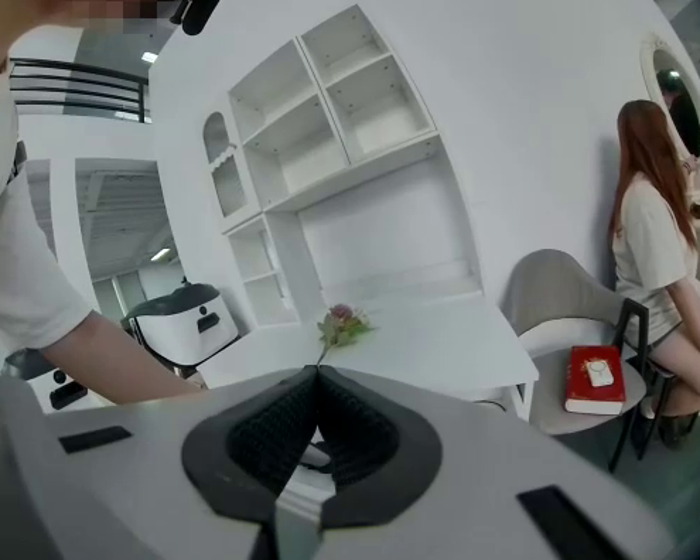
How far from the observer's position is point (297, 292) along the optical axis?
914mm

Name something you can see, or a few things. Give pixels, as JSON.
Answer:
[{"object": "grey chair", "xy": [555, 287]}]

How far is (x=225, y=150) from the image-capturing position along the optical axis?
0.755 metres

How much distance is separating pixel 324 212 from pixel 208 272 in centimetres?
108.5

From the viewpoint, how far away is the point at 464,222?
26.54 inches

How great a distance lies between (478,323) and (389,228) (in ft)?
1.742

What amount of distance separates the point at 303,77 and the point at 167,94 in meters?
1.635

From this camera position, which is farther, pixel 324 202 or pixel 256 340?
pixel 324 202

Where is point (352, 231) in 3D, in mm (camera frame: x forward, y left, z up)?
(957, -16, 221)

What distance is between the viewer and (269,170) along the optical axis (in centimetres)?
87.6

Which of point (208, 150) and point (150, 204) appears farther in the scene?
point (150, 204)

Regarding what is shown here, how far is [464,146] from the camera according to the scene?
70.9 centimetres

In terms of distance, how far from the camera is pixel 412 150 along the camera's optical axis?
628 mm

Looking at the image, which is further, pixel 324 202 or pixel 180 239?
pixel 180 239

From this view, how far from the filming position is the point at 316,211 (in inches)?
38.97

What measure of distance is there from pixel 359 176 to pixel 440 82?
1.773ft

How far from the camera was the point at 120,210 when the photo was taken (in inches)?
74.84

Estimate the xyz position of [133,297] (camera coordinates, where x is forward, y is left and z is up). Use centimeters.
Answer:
(431.2, 616.3, -67.9)
